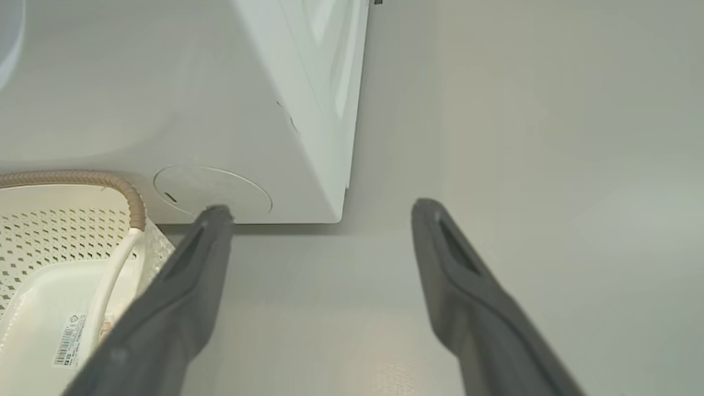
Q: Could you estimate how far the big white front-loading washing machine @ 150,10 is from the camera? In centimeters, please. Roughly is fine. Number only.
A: 22
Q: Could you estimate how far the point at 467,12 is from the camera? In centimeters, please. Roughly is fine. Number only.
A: 56
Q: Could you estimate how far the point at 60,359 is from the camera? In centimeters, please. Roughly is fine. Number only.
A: 46
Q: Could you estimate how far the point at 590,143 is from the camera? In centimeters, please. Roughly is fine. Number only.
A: 44
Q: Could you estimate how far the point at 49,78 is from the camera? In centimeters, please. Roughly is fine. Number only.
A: 28
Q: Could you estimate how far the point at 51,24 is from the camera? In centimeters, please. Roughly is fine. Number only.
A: 23
